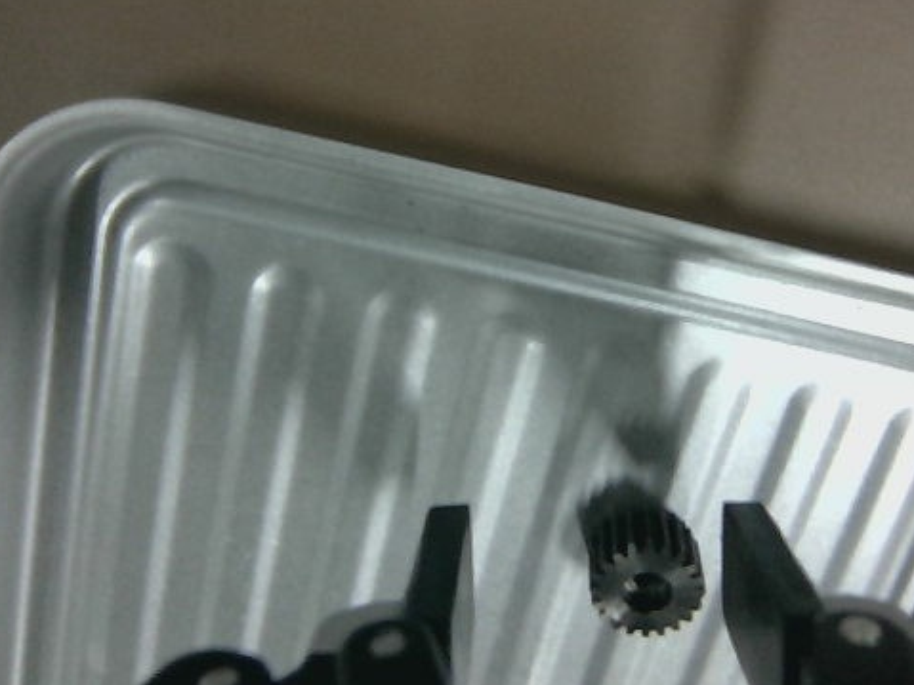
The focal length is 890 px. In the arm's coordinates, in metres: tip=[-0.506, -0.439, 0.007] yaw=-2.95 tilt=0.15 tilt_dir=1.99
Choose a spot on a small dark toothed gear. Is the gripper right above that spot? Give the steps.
Small dark toothed gear: pixel (647, 581)
Going straight down, the gripper lands at: (595, 556)
Offset right in the picture ≈ 0.010 m
Offset up in the picture ≈ -0.006 m
Picture right, in the arm's axes = (cos(yaw), sin(yaw)) = (cos(-2.95), sin(-2.95)) = (-0.982, -0.190)
Picture up, in the arm's axes = (-sin(yaw), cos(yaw)) = (0.190, -0.982)
Move = offset right * picture right + offset up * picture up = 0.010 * (-0.982, -0.190) + (-0.006) * (0.190, -0.982) = (-0.011, 0.004) m
Goal = tip + move = (-0.506, -0.439) + (-0.011, 0.004) = (-0.517, -0.435) m
Length of the move = sqrt((-0.011)^2 + 0.004^2) = 0.012 m
Lined up (within 0.02 m)? 0.012 < 0.02, so yes
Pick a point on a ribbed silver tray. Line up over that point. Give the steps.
Ribbed silver tray: pixel (249, 342)
Going straight down, the gripper lands at: (595, 556)
Offset right in the picture ≈ -0.061 m
Offset up in the picture ≈ 0.039 m
Picture right, in the arm's axes = (cos(yaw), sin(yaw)) = (cos(-2.95), sin(-2.95)) = (-0.982, -0.190)
Picture up, in the arm's axes = (-sin(yaw), cos(yaw)) = (0.190, -0.982)
Move = offset right * picture right + offset up * picture up = -0.061 * (-0.982, -0.190) + 0.039 * (0.190, -0.982) = (0.067, -0.027) m
Goal = tip + move = (-0.506, -0.439) + (0.067, -0.027) = (-0.439, -0.466) m
Length of the move = sqrt(0.067^2 + (-0.027)^2) = 0.072 m
Lined up before the move (within 0.02 m)? 0.072 >= 0.02, so no
